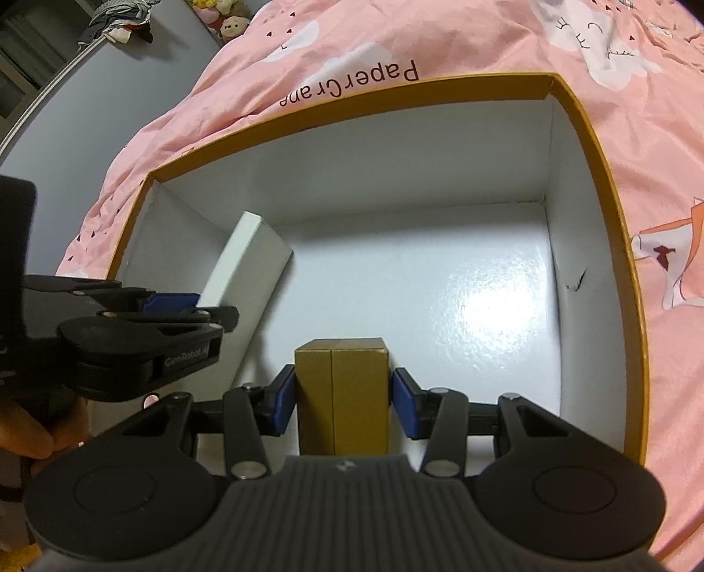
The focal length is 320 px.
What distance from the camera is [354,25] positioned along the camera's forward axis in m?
0.305

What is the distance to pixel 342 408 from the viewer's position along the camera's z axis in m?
0.131

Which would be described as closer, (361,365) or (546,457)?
(546,457)

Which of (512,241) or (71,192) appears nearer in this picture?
(512,241)

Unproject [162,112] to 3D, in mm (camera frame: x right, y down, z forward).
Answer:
(-902, -908, 1256)

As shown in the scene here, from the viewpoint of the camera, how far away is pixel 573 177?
12.6cm

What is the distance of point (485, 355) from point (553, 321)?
0.167ft

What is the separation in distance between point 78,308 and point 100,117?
1474 millimetres

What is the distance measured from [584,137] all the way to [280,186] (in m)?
0.203

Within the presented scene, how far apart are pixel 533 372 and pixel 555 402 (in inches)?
0.98

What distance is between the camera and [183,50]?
4.103 feet

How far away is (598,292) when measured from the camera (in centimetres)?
10.8

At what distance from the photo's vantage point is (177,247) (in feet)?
0.860

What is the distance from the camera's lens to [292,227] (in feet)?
0.937

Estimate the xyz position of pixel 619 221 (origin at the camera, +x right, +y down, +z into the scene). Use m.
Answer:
(0.095, -0.026, 0.083)

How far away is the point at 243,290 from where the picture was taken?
0.233 metres

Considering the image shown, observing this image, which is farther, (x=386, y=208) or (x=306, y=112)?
(x=386, y=208)

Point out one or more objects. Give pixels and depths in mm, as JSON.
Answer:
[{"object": "small tear", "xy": [577, 281], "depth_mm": 138}, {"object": "small gold-brown box", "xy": [341, 396], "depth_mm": 131}]
